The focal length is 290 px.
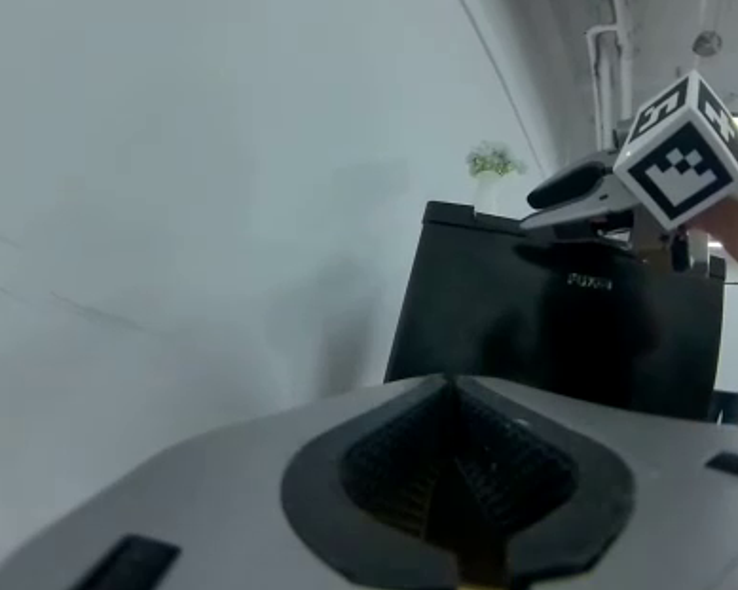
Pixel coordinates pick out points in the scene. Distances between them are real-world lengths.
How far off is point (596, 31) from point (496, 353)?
191.4 centimetres

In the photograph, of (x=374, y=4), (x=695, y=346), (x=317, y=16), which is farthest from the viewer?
(x=374, y=4)

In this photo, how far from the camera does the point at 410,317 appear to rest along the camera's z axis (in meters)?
0.328

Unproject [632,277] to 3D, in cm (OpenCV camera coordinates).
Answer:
(28.2, -0.6, 22.8)

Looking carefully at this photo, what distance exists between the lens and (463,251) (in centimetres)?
30.8

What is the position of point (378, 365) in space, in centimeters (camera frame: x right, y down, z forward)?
(2.1, 17.7, 73.6)

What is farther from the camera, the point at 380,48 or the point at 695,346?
the point at 380,48

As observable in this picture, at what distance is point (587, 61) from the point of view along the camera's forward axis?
4.584 ft

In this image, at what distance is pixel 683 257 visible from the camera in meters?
0.151

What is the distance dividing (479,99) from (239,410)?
1158mm

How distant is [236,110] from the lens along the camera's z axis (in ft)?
1.264

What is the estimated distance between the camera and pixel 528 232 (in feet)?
0.770

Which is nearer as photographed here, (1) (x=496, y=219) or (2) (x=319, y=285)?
(1) (x=496, y=219)

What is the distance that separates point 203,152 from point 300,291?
282 millimetres

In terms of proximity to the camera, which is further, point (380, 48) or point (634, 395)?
point (380, 48)

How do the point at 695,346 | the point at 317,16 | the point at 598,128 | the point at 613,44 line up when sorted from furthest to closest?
the point at 598,128 > the point at 613,44 > the point at 317,16 > the point at 695,346

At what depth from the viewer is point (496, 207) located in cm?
58.0

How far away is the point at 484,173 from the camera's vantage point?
0.581m

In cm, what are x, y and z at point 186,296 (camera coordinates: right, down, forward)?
(-26.9, 1.1, 41.6)

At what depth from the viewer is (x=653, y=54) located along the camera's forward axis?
1.089m

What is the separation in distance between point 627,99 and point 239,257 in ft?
7.719

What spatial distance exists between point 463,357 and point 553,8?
236.8cm

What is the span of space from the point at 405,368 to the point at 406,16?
0.821 meters
